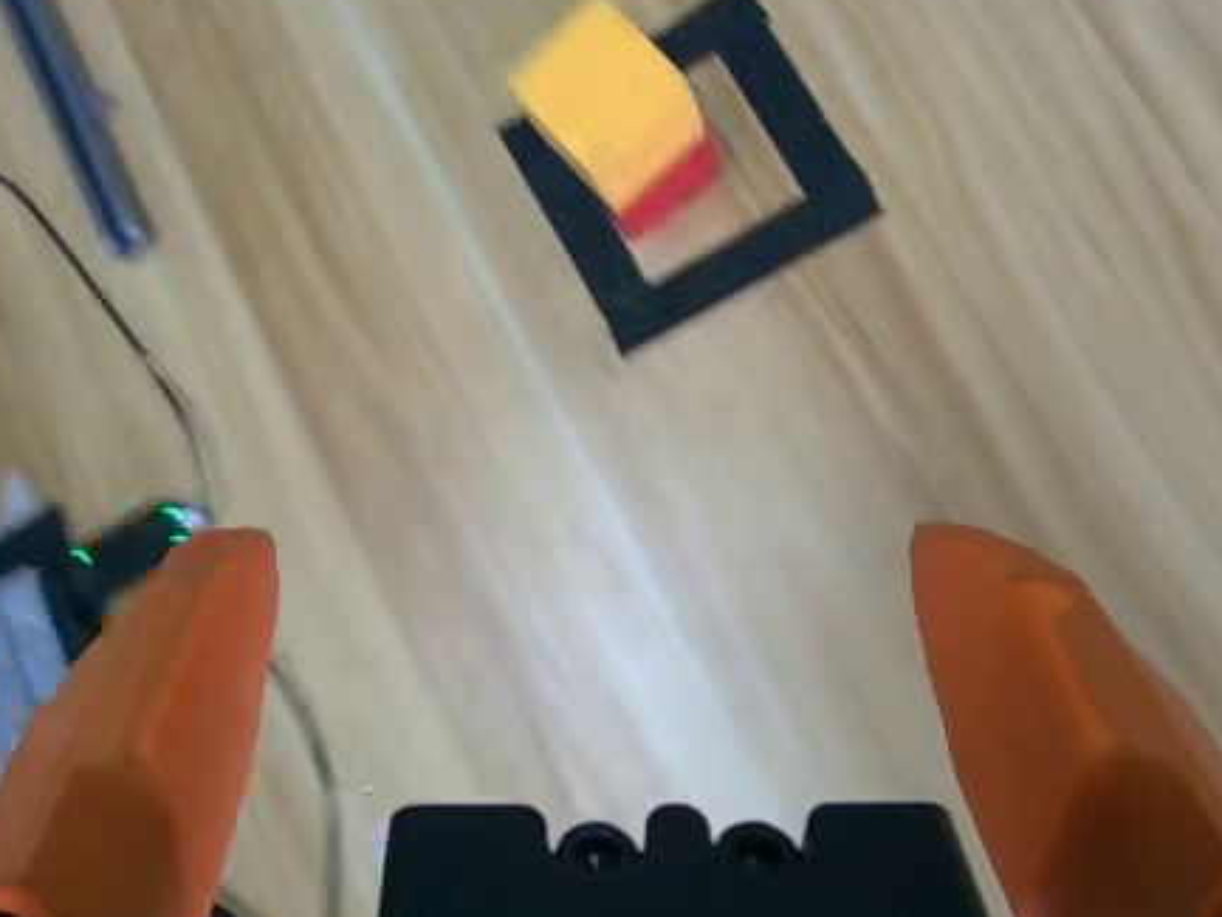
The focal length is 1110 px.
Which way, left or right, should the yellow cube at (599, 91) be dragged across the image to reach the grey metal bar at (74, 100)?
left

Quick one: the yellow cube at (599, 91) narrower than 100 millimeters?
yes

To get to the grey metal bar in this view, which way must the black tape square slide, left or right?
left

